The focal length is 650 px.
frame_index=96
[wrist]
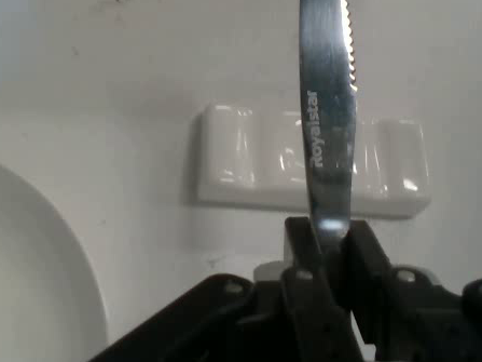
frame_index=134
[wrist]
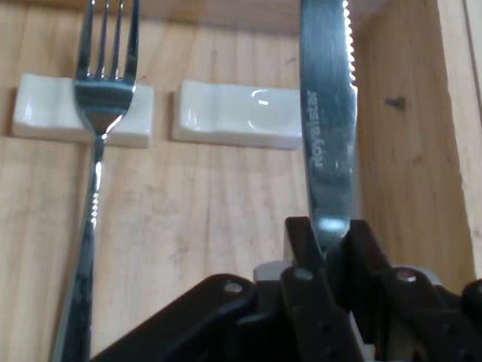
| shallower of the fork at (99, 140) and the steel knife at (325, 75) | the steel knife |
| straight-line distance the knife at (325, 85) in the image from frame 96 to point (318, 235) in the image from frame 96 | 0.041 m |
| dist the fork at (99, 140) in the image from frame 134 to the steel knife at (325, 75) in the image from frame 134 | 0.201 m |
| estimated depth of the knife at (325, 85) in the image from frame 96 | 0.177 m |
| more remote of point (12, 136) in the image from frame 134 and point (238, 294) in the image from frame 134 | point (12, 136) in the image from frame 134 |
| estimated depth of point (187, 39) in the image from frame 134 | 0.401 m |
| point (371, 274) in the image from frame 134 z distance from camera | 0.148 m |
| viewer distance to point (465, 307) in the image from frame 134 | 0.138 m |
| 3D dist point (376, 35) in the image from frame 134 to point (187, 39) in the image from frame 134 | 0.117 m |
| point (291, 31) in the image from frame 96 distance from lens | 0.330 m |
